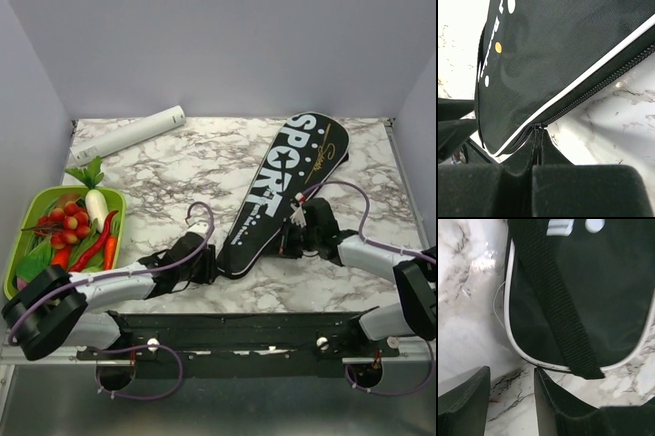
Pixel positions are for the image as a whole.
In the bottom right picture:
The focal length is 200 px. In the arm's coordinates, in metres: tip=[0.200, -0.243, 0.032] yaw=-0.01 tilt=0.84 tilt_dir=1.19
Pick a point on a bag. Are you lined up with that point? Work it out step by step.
Bag: at (601, 297)
Where the gripper would land if lowered vertically: (507, 368)
Offset right in the picture ≈ 0.050 m
Offset up in the picture ≈ 0.053 m
Picture right, in the arm's axes = (cos(yaw), sin(yaw)) = (cos(-0.01), sin(-0.01)) = (1.000, -0.010)
Picture up, in the arm's axes = (-sin(yaw), cos(yaw)) = (0.010, 1.000)
Move = offset right · picture right + offset up · picture up = 0.050 · (1.000, -0.010) + 0.053 · (0.010, 1.000) = (0.051, 0.052) m
Target = tip + move = (0.200, -0.243) + (0.051, 0.052) = (0.251, -0.191) m
Length of the move = √(0.051² + 0.052²) = 0.073 m
Lined up (within 0.02 m)? 0.073 ≥ 0.02, so no
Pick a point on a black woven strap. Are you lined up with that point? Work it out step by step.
Black woven strap: at (555, 307)
Where the gripper would land if lowered vertically: (507, 368)
Offset right in the picture ≈ 0.019 m
Offset up in the picture ≈ 0.045 m
Picture right, in the arm's axes = (cos(yaw), sin(yaw)) = (cos(-0.01), sin(-0.01)) = (1.000, -0.010)
Picture up, in the arm's axes = (-sin(yaw), cos(yaw)) = (0.010, 1.000)
Move = offset right · picture right + offset up · picture up = 0.019 · (1.000, -0.010) + 0.045 · (0.010, 1.000) = (0.019, 0.045) m
Target = tip + move = (0.200, -0.243) + (0.019, 0.045) = (0.219, -0.198) m
Length of the move = √(0.019² + 0.045²) = 0.049 m
Lined up (within 0.02 m)? 0.049 ≥ 0.02, so no
